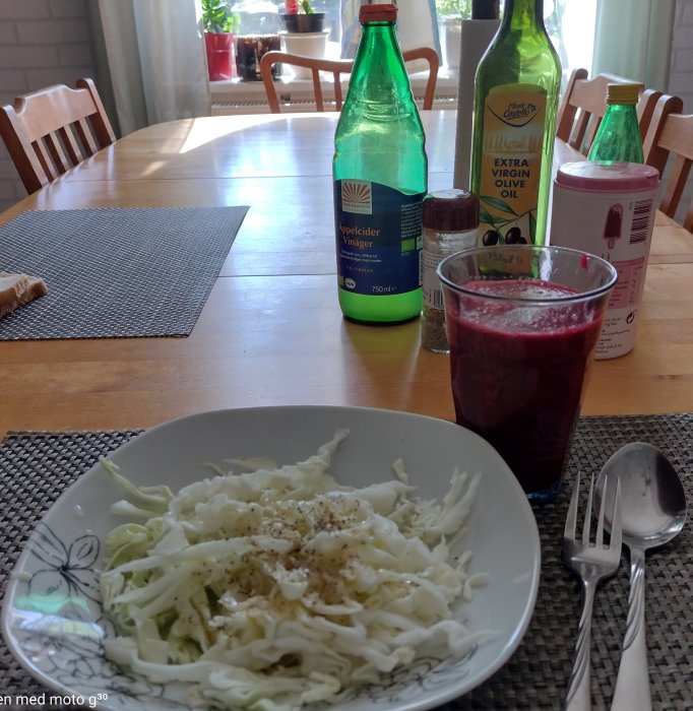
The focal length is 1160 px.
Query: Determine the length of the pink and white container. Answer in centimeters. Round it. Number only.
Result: 12
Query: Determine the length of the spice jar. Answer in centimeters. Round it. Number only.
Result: 11
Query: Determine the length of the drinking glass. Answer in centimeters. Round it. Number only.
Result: 15
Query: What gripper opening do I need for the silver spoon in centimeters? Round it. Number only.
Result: 4
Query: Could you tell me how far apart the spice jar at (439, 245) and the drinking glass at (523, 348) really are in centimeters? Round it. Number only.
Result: 15
